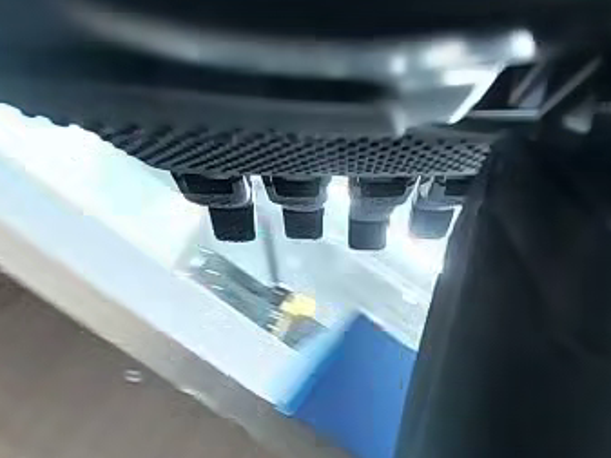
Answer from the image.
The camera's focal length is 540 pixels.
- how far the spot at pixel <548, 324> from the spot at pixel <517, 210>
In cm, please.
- around 1.2 cm
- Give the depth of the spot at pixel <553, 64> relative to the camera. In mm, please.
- around 50 mm
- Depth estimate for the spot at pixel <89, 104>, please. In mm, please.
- around 59 mm
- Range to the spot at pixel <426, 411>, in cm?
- around 6.4 cm
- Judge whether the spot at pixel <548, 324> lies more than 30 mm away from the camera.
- yes
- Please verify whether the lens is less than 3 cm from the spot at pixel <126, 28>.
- no
